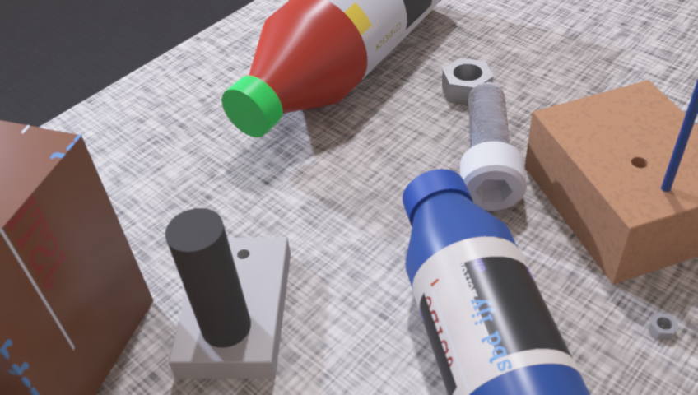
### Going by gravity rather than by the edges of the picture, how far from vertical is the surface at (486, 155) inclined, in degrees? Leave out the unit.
76

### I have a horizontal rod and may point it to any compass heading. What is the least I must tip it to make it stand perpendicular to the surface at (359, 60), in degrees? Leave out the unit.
6

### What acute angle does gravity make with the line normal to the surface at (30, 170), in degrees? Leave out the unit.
0

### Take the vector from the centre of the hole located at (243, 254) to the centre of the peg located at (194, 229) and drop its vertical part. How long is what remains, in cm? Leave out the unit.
3.9

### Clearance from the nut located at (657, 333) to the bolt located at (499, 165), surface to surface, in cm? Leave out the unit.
7.9

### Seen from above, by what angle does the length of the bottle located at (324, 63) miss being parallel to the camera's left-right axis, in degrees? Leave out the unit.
57

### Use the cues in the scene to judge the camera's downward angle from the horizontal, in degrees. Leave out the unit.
46

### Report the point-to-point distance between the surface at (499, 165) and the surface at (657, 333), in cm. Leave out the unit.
9.8

